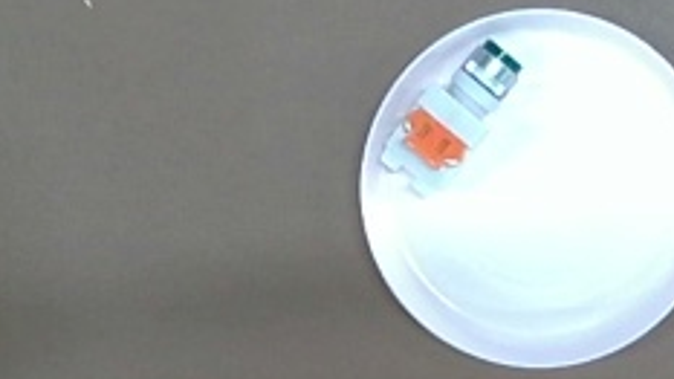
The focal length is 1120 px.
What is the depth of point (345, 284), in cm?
60.5
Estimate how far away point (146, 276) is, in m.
0.61
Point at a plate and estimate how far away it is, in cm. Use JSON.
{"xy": [585, 224], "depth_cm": 59.4}
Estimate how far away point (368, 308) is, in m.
0.61
